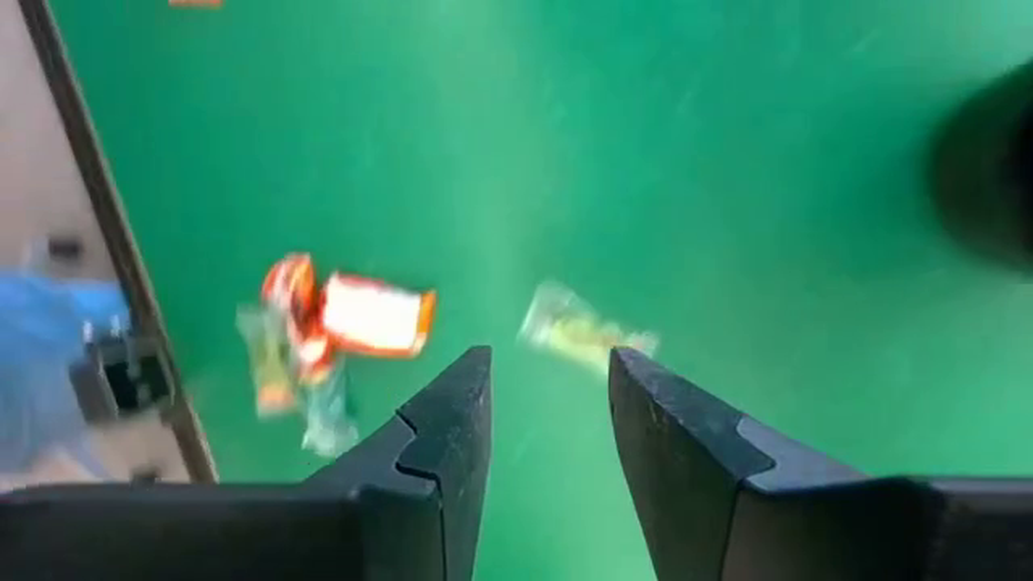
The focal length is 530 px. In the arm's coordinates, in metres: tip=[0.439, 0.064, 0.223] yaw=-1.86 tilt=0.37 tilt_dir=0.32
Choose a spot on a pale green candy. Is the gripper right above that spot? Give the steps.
Pale green candy: pixel (583, 333)
Where the gripper would land: (609, 298)
Error right in the image ≈ -0.016 m
Error up in the image ≈ -0.021 m
Image right, in the arm's axes = (cos(yaw), sin(yaw)) = (cos(-1.86), sin(-1.86)) = (-0.285, -0.958)
Image up, in the arm's axes = (-sin(yaw), cos(yaw)) = (0.958, -0.285)
Move = error right × image right + error up × image up = -0.016 × (-0.285, -0.958) + (-0.021) × (0.958, -0.285) = (-0.016, 0.021) m
Goal = tip + move = (0.439, 0.064) + (-0.016, 0.021) = (0.423, 0.085) m
Length of the move = √((-0.016)² + 0.021²) = 0.026 m
Lined up (within 0.02 m)? 0.026 ≥ 0.02, so no
